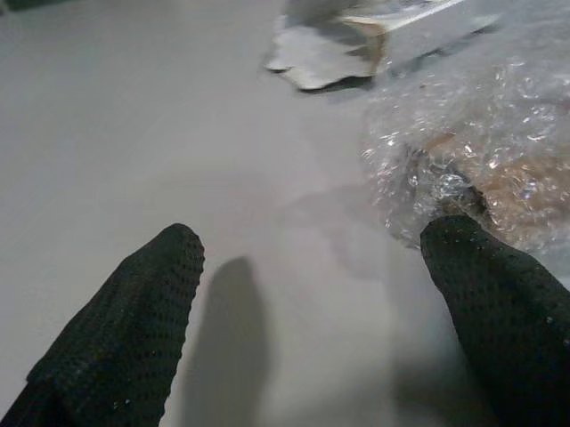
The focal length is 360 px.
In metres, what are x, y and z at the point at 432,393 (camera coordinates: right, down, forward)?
(0.034, 0.043, 0.084)

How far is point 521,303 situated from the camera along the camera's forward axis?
0.06 m

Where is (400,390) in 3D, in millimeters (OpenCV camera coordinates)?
(27, 43, 86)

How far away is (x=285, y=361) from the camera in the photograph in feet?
0.32

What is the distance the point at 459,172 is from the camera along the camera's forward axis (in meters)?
0.10

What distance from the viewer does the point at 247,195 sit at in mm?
142

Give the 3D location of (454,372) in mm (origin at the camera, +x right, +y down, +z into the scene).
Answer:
(40, 39, 86)

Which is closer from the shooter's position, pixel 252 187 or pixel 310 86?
pixel 252 187

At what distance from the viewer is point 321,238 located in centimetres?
12.0

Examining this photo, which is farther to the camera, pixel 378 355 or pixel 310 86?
pixel 310 86

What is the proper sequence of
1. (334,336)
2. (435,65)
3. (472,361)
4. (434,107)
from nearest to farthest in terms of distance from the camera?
(472,361), (334,336), (434,107), (435,65)

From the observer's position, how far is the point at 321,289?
0.11 m

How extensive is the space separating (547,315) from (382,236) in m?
0.06

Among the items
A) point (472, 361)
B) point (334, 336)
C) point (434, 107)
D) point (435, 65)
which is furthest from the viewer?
point (435, 65)

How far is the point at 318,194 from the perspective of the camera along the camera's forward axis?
0.13 m

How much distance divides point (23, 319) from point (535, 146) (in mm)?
170

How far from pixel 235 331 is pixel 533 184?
0.09 metres

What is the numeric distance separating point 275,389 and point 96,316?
0.05 meters

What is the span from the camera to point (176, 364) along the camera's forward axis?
0.260 feet

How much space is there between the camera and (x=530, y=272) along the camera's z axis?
67 mm

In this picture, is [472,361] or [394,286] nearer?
[472,361]

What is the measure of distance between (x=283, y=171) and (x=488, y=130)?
0.07 metres

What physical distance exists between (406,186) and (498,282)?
5.1 centimetres
